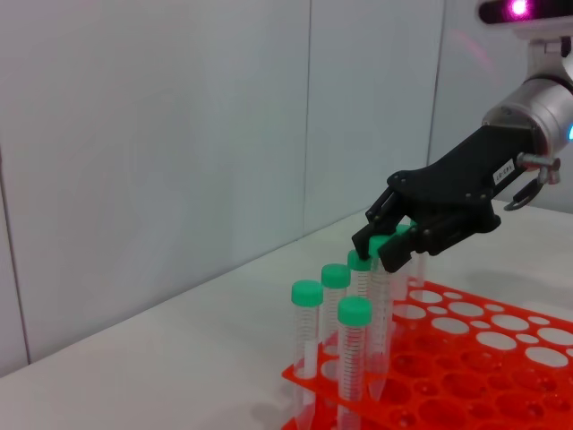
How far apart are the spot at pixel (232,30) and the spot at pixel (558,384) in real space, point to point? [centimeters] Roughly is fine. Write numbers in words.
forty-three centimetres

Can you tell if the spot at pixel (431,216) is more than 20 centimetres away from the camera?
yep

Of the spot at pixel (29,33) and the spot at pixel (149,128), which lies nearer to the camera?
the spot at pixel (29,33)

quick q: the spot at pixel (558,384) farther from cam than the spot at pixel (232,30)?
nope

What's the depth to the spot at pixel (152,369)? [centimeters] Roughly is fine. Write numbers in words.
forty-six centimetres

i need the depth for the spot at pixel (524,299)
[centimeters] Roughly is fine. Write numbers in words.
sixty centimetres

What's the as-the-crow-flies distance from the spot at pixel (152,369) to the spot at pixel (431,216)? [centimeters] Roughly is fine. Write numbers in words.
twenty-six centimetres

